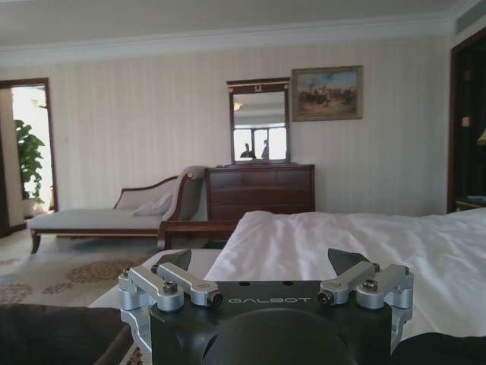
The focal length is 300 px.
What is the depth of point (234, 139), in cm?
353.2
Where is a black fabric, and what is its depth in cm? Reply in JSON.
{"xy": [427, 349], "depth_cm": 44.0}
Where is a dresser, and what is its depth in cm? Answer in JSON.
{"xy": [274, 188], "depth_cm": 310.1}
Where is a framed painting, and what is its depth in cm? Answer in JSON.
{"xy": [326, 94], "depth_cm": 342.6}
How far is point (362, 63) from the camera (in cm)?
336.6
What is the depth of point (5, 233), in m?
3.91
